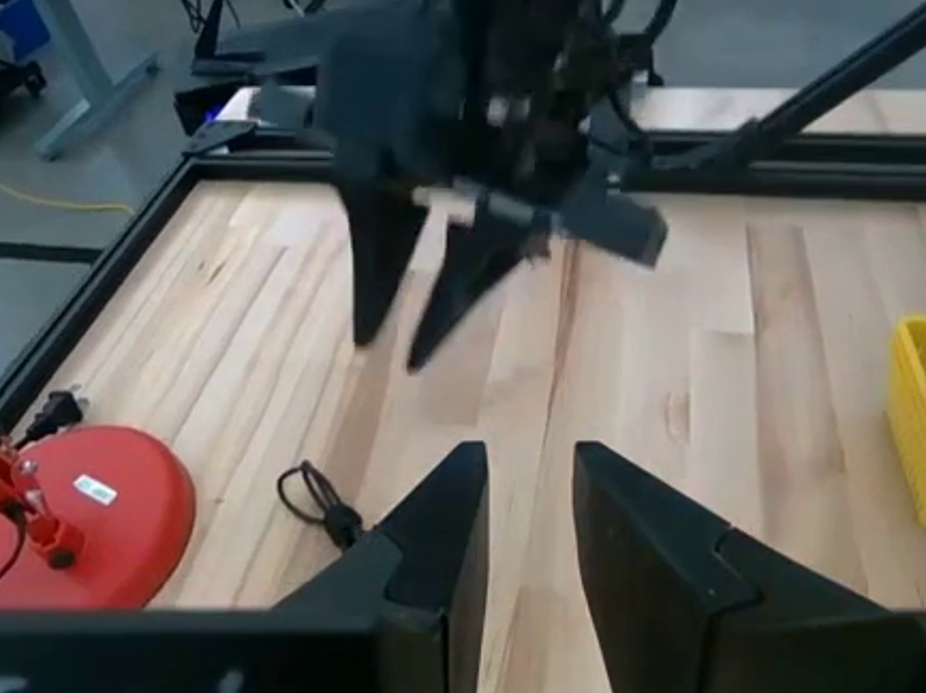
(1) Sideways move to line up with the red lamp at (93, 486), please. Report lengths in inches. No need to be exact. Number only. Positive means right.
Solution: -10
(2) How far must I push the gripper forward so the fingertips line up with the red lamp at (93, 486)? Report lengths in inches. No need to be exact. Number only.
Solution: 11
